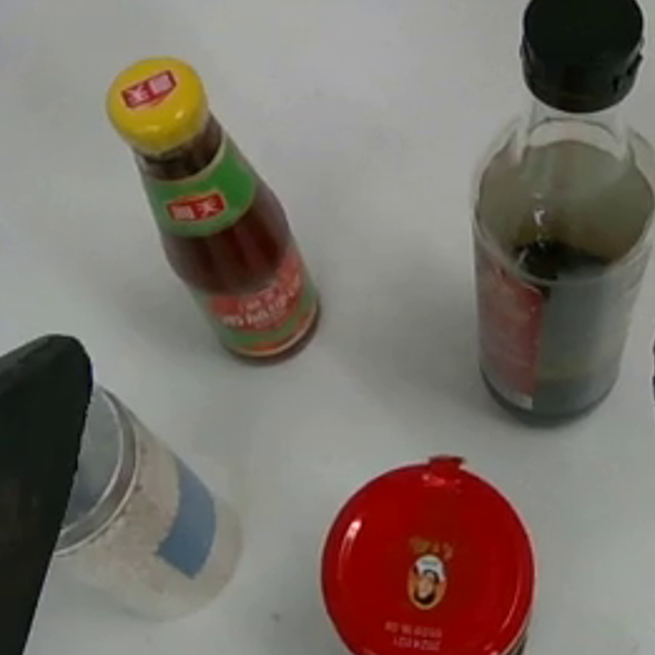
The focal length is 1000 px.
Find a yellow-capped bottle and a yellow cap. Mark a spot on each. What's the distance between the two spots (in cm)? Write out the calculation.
Yellow-capped bottle: at (217, 214), depth ~ 37.2 cm
Yellow cap: at (156, 96), depth ~ 32.9 cm
Offset in the image plane ~ 4.1 cm
Depth offset = 37.2 - 32.9 = 4.3 cm
Total distance = sqrt(offset in the image plane**2 + depth offset**2) = sqrt(4.1**2 + 4.3**2) = 5.9 cm
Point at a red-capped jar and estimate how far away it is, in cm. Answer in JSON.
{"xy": [430, 553], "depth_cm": 30.2}
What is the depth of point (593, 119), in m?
0.27
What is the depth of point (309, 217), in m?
0.52
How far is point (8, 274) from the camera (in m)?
0.52
